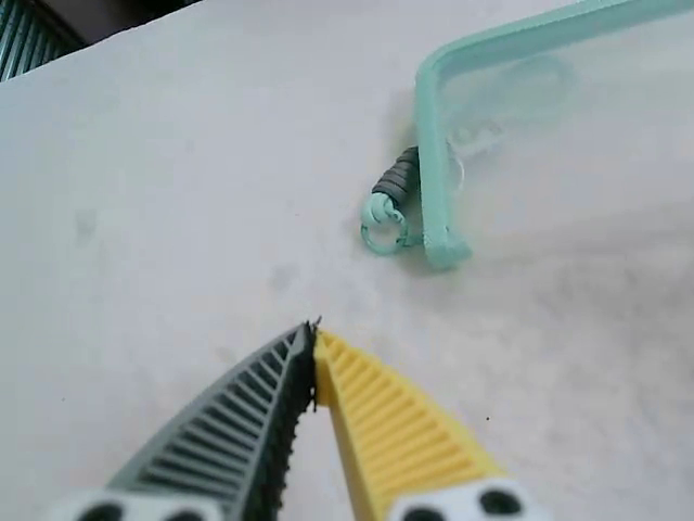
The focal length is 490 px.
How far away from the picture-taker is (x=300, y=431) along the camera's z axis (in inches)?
8.09

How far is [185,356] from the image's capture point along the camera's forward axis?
24.6 centimetres

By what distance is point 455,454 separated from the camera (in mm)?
88

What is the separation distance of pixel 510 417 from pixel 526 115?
16.4cm

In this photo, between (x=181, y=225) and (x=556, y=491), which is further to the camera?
(x=181, y=225)

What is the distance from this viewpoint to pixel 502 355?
0.199m

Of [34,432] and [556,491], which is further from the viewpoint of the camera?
[34,432]

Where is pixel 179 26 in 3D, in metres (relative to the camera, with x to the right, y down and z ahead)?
(-0.146, -0.206, 0.432)

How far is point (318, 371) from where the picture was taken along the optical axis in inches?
4.76

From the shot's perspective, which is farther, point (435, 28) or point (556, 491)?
point (435, 28)

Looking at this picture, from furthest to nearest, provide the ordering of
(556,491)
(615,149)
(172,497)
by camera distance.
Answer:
(615,149) → (556,491) → (172,497)

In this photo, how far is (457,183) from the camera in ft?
0.835

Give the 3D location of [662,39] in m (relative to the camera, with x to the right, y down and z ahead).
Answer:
(0.173, -0.121, 0.267)

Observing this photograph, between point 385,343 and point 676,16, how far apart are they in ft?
0.813

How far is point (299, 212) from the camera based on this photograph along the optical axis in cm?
28.0

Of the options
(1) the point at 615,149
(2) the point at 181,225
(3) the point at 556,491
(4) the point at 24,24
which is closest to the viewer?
(3) the point at 556,491

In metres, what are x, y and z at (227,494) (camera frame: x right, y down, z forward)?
(-0.019, 0.037, 0.078)

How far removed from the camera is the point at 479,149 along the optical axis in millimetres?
264

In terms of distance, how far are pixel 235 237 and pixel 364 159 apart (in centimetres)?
8.8

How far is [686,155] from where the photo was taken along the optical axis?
0.226 m

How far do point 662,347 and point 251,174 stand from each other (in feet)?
0.769

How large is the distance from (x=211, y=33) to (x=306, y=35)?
9.4 centimetres
